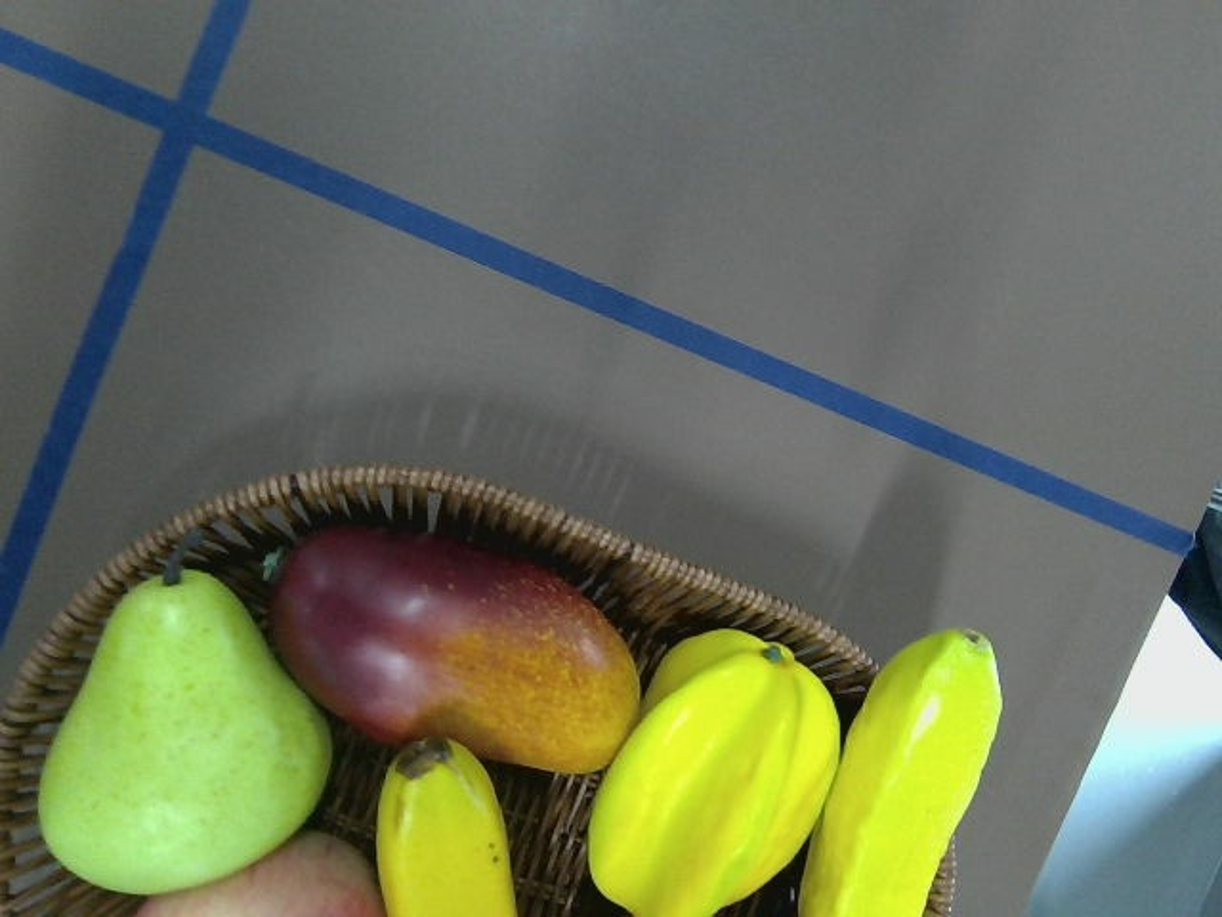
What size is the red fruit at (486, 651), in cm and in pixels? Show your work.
Real size ≈ 10.9 cm
Opposite edges: (271, 617), (636, 676)
Size in pixels = sqrt((636 - 271)^2 + (676 - 617)^2) = 370 px
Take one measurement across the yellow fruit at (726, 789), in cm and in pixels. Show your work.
Real size ≈ 6.1 cm
Opposite edges: (628, 739), (808, 832)
Size in pixels = sqrt((808 - 628)^2 + (832 - 739)^2) = 203 px
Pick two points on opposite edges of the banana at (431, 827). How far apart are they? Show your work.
Real size ≈ 3.4 cm
Opposite edges: (377, 827), (505, 827)
Size in pixels = 505 - 377 = 128 px
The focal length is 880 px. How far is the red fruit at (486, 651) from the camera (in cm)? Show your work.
Distance = focal length * real size / size in pixels = 880 * 10.9 / 370 = 25.9 cm
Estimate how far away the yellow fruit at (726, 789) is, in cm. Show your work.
Distance = focal length * real size / size in pixels = 880 * 6.1 / 203 = 26.4 cm
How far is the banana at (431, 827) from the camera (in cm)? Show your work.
Distance = focal length * real size / size in pixels = 880 * 3.4 / 128 = 23.4 cm
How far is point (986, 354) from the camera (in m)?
0.34
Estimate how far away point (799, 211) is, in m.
0.32
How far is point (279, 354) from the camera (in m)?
0.30
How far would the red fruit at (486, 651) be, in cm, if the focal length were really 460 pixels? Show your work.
Distance = focal length * real size / size in pixels = 460 * 10.9 / 370 = 13.6 cm
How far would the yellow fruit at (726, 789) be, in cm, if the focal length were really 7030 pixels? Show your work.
Distance = focal length * real size / size in pixels = 7030 * 6.1 / 203 = 211.2 cm
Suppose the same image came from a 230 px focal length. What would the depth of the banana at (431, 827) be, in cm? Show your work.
Distance = focal length * real size / size in pixels = 230 * 3.4 / 128 = 6.1 cm
